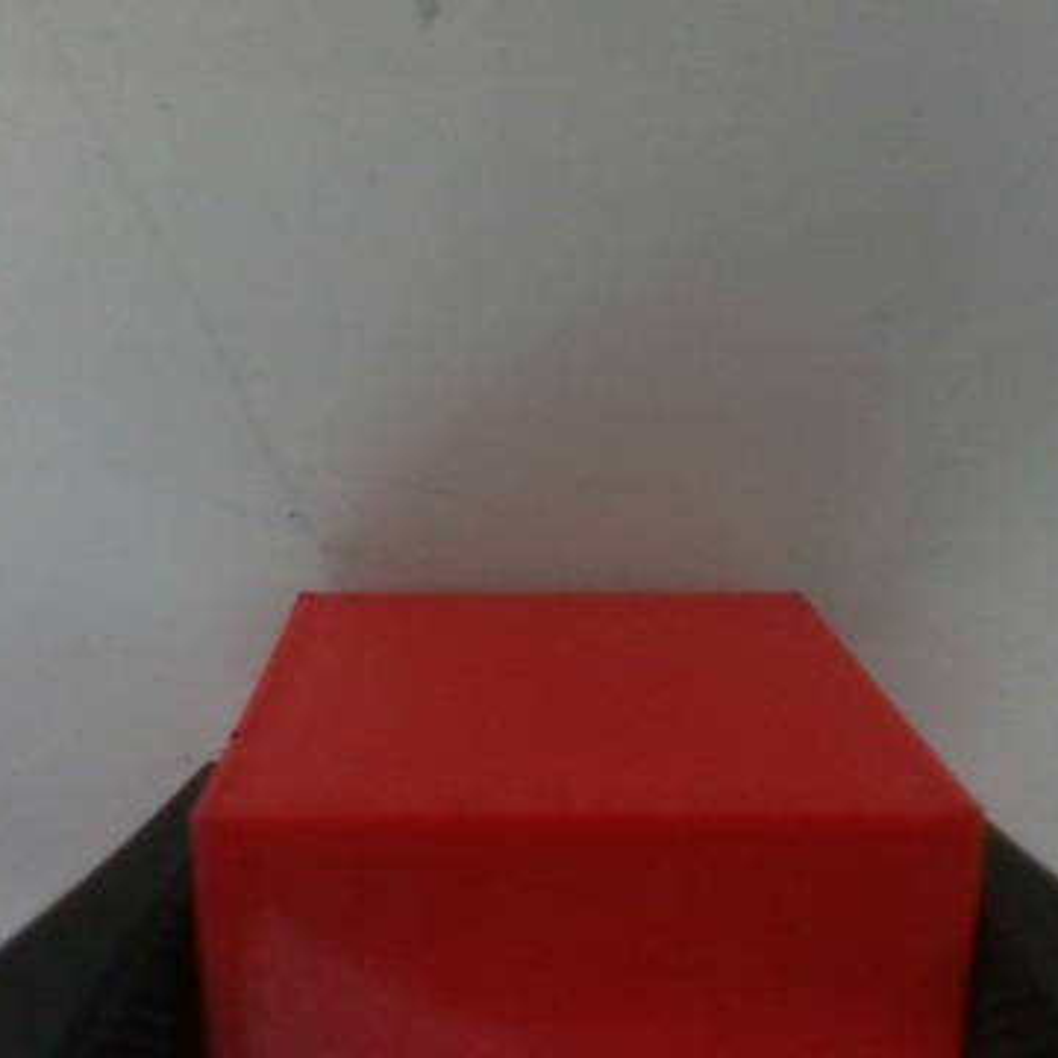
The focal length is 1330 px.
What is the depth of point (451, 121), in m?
0.126
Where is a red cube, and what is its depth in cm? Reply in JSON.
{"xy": [589, 833], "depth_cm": 8.6}
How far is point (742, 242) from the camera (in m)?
0.131
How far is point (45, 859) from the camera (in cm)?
14.6
